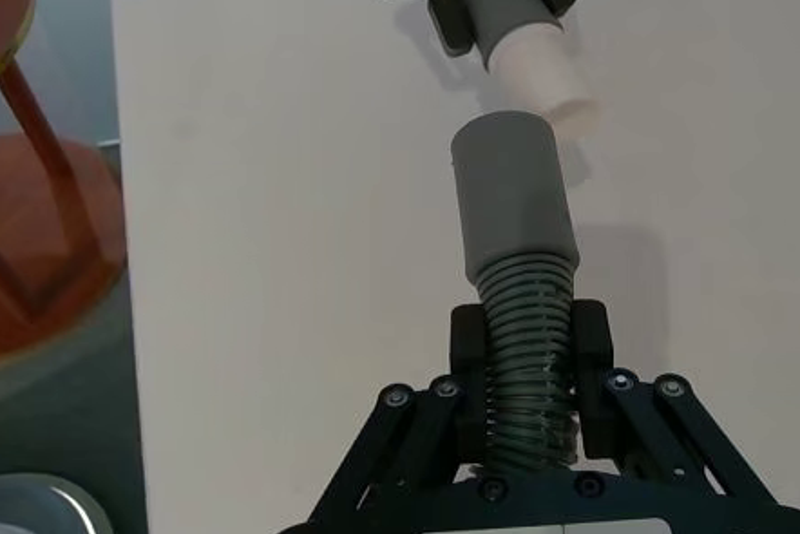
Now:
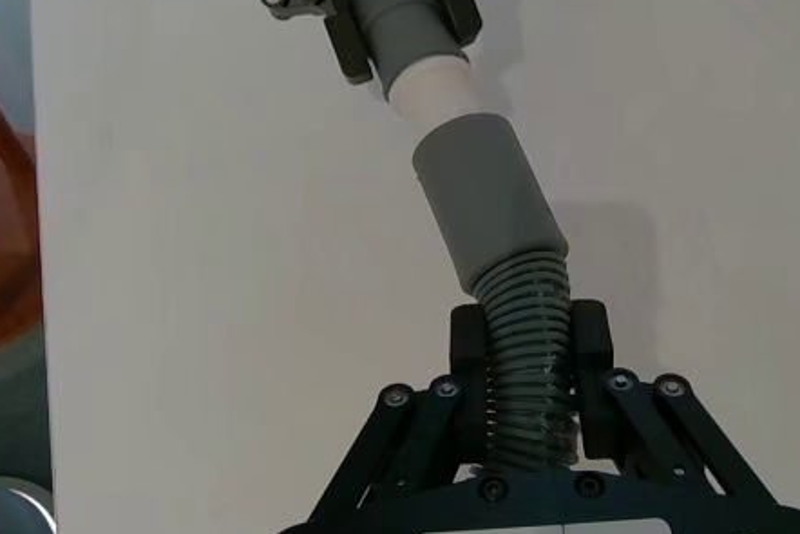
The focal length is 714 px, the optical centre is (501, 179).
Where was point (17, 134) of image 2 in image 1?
[59, 140]
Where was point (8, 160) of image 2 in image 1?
[49, 164]
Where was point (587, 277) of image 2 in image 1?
[645, 270]
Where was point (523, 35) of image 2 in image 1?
[579, 37]
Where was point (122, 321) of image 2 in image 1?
[203, 299]
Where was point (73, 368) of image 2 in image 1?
[159, 342]
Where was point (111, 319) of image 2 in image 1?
[193, 297]
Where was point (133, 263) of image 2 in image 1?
[212, 245]
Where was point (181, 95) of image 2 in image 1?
[253, 88]
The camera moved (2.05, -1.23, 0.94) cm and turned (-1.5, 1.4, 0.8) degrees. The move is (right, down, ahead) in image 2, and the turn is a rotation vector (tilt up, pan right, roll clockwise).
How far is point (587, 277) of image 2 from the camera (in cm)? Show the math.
Same point in image 1: (645, 270)
Lens distortion: small
Corrected for the turn = (645, 270) rotated by (1.5, -1.4, -0.8) degrees = (628, 249)
Shift in x = 628 - 587 = 41 px
Pixels from centre = 628 - 501 = 127 px
Depth = (focal length * move right - pixels from centre * move ahead) / shift = (714 * 2.05 - 127 * 0.94) / 41 = (1463.7 - 119.38) / 41 = 1344.32 / 41 = 32.8 cm
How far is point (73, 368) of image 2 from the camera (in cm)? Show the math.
Same point in image 1: (159, 342)
Lens distortion: small
Corrected for the turn = (159, 342) rotated by (1.5, -1.4, -0.8) degrees = (142, 329)
Shift in x = 142 - 73 = 69 px
Pixels from centre = 142 - 501 = -359 px
Depth = (focal length * move right - pixels from centre * move ahead) / shift = (714 * 2.05 - (-359) * 0.94) / 69 = (1463.7 - (-337.46)) / 69 = 1801.16 / 69 = 26.1 cm
